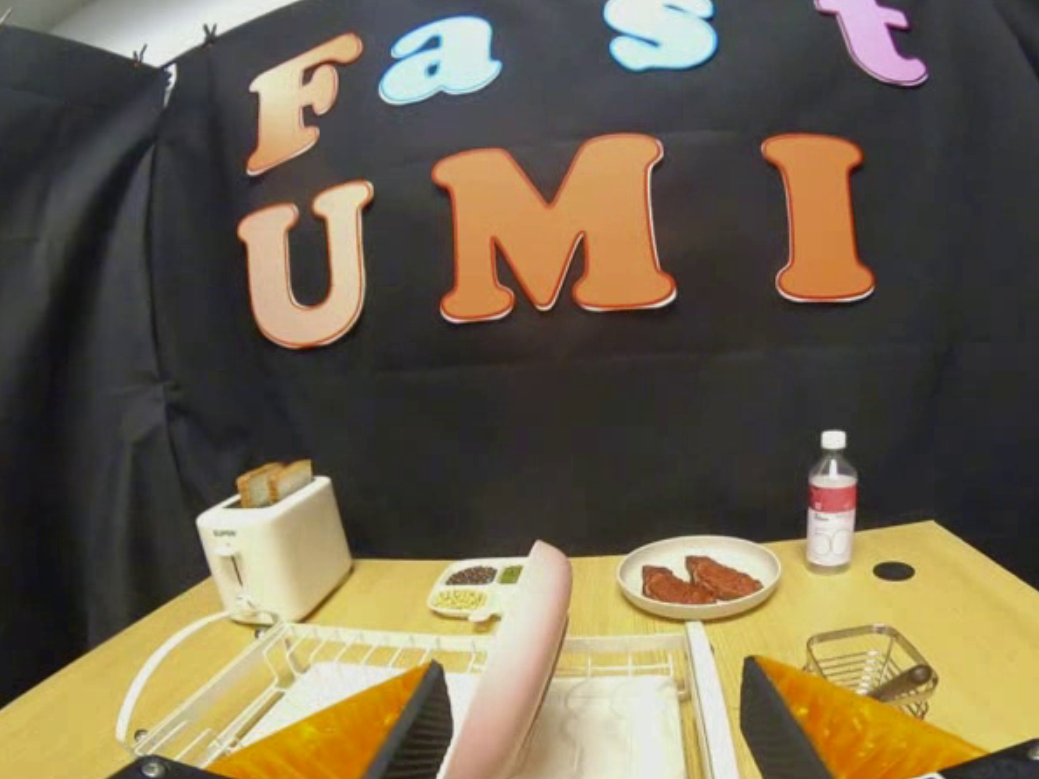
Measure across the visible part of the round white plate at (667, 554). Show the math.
Actual size: about 20.1 cm
Edge pixels: (617, 578), (779, 578)
Size in pixels = 779 - 617 = 162 px
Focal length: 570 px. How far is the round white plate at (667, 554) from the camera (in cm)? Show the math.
Distance from the camera = focal length * actual size / size in pixels = 570 * 20.1 / 162 = 70.7 cm
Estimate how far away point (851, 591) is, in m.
0.60
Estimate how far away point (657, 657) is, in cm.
50.3
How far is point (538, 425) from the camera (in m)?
0.86
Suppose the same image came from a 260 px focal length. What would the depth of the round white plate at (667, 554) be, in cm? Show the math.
Distance from the camera = focal length * actual size / size in pixels = 260 * 20.1 / 162 = 32.3 cm
